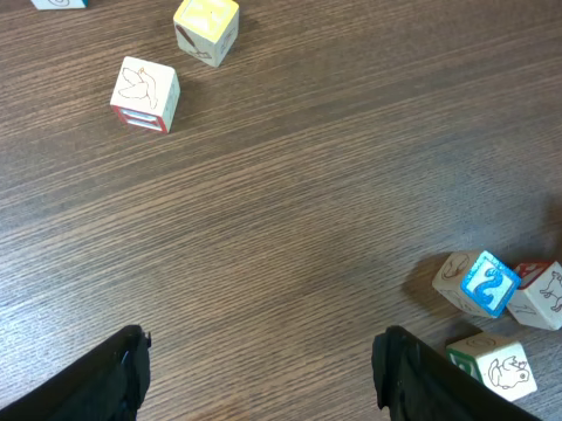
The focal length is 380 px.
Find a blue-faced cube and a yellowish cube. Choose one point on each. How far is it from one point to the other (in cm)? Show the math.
Blue-faced cube: pixel (474, 281), depth: about 21.8 cm
Yellowish cube: pixel (206, 18), depth: about 22.3 cm
Difference in the image plane: about 21.9 cm
Depth difference = 22.3 - 21.8 = 0.5 cm
Straight-line distance = sqrt(difference in the image plane^2 + depth difference^2) = sqrt(21.9^2 + 0.5^2) = 21.9 cm
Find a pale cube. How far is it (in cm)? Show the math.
Position in the image: (146, 87)
Opposite edges: (115, 86), (176, 102)
Size in pixels = sqrt((176 - 115)^2 + (102 - 86)^2) = 63 px
Actual size: about 3.5 cm
Distance from the camera = focal length * actual size / size in pixels = 380 * 3.5 / 63 = 21.1 cm
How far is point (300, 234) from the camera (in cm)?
24.1
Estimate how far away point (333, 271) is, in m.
0.24
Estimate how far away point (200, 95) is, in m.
0.25
